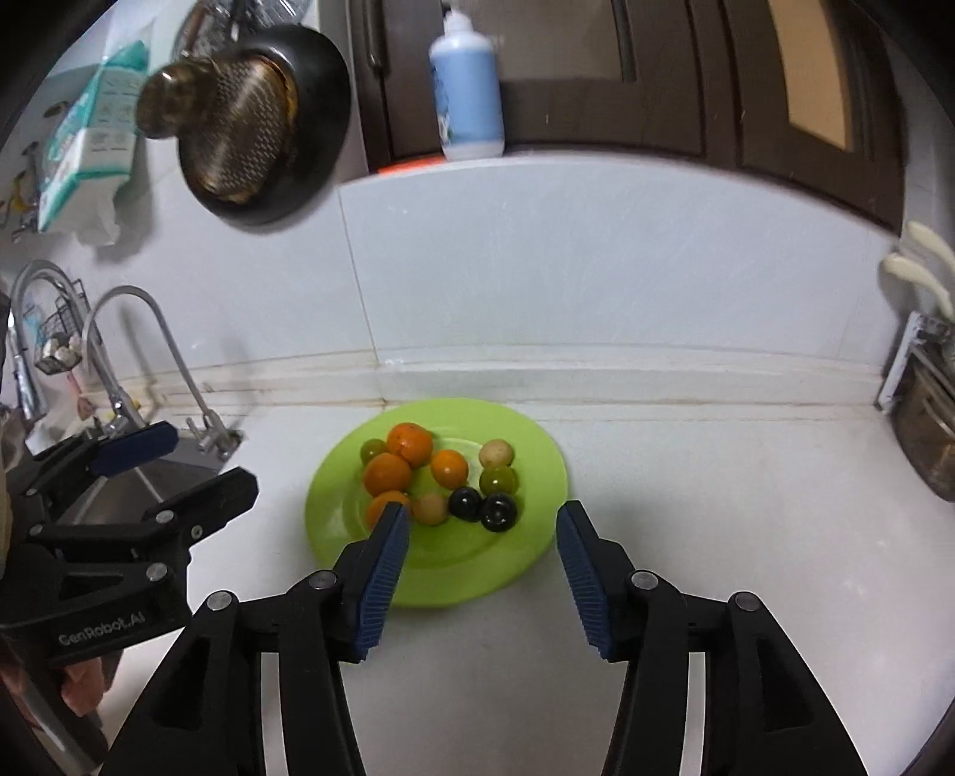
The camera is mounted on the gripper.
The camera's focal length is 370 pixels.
(1) Guess how far the green plate located at (455,562) is from the lens. No need to be exact.
Solution: Around 245 millimetres.
(2) How wide should I open the fingers to get around the dark fruit located at (499,510)? No need to be exact.
Solution: Around 27 millimetres.
